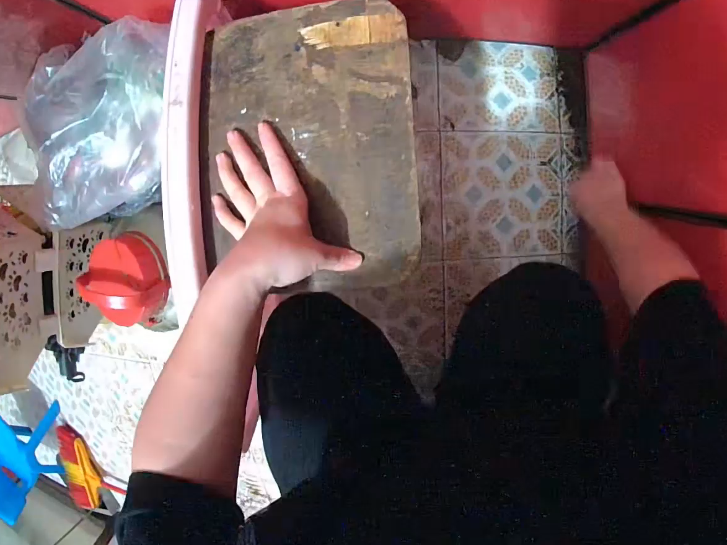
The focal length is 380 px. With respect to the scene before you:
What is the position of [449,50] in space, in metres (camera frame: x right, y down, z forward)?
(0.153, -0.428, 0.629)

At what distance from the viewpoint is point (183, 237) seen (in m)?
0.342

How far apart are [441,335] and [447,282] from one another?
113 mm

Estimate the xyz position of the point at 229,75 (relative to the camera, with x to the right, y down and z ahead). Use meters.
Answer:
(-0.144, -0.194, 0.334)

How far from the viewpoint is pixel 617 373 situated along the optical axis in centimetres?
53.0

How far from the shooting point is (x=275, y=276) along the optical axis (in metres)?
0.293

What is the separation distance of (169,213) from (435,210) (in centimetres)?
51.0

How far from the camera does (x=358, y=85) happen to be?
323mm

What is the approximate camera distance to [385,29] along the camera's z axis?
30.6cm

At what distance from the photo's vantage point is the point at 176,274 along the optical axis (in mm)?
347

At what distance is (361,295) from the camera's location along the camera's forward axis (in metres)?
0.780

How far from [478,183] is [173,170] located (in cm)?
55.5

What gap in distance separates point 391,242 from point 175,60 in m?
0.288

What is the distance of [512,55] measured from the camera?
0.617m

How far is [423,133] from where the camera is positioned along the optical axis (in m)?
0.680

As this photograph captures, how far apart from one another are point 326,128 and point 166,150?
16.0cm

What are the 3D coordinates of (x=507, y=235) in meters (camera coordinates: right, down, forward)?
(0.283, -0.071, 0.711)

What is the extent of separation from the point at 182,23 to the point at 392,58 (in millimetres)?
223
